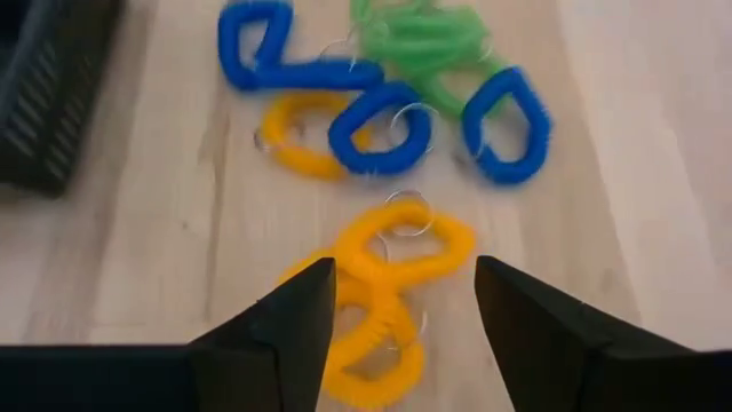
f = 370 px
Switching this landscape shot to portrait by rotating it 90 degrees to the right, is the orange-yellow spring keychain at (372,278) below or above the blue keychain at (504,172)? above
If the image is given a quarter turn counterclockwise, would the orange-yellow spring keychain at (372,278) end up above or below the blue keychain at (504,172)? below
